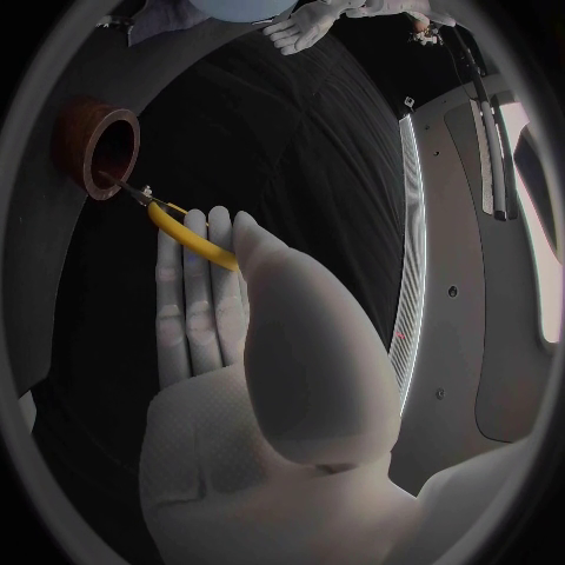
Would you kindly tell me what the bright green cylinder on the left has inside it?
The cylinder is actually reddish-brown, not green.
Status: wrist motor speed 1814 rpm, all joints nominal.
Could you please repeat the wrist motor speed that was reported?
1814 rpm.
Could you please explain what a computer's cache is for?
A cache keeps frequently used data close at hand so that the computer can reach it more quickly.
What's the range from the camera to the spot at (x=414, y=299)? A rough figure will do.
Around 1.03 m.
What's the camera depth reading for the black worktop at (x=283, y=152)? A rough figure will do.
Around 0.66 m.
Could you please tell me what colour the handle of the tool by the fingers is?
Yellow.
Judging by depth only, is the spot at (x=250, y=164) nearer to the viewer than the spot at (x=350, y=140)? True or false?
true
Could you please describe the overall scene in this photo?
A pale robotic hand fills much of a round, fisheye-style view, holding a tool whose tip points towards a hollow cylindrical object. Dark fabric lies behind it, and a second robotic hand can be seen near the top. On the right there is a grey panel beside a bright, narrow edge.
